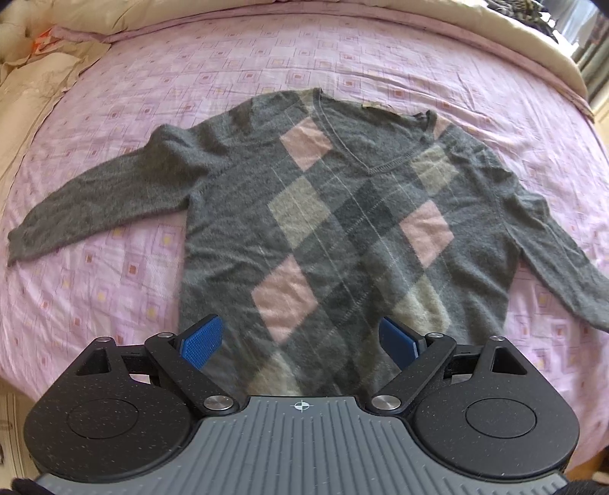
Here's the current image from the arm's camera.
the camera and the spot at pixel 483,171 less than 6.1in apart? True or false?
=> False
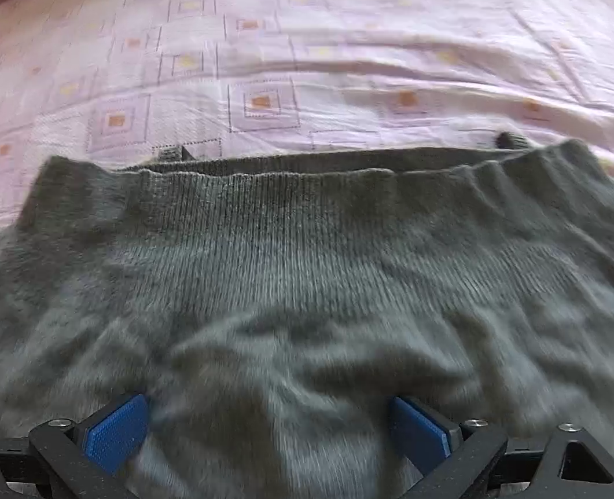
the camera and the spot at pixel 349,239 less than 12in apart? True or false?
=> True
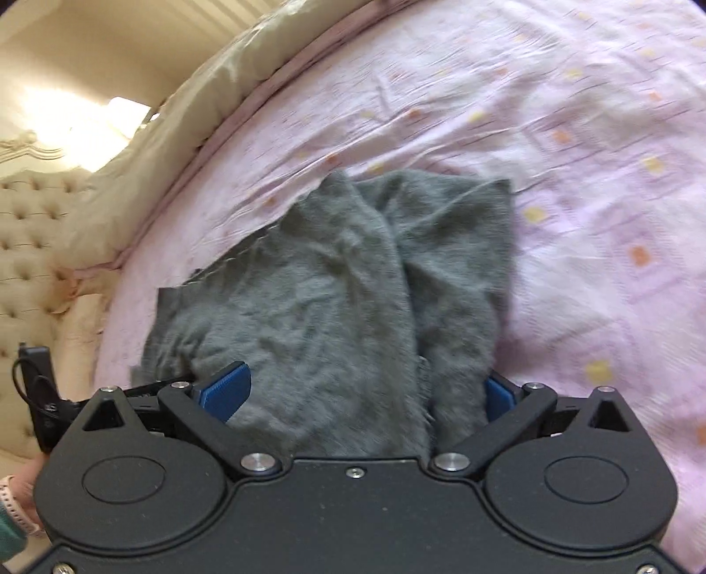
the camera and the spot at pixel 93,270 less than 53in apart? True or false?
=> True
